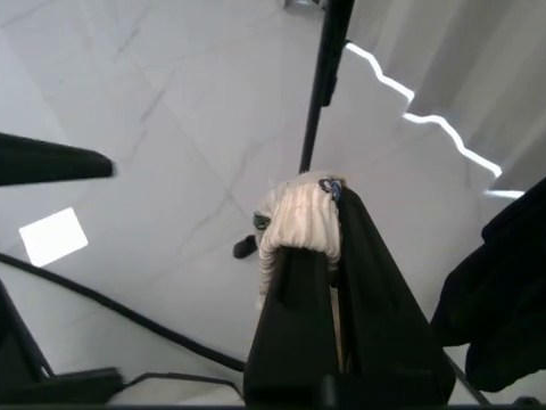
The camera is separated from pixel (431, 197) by 1.16 metres.
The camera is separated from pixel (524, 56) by 0.98 metres.
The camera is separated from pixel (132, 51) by 1.43 metres.
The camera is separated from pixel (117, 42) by 1.45 metres.
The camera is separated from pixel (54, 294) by 0.94 metres.
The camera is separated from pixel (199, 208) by 1.09 metres.
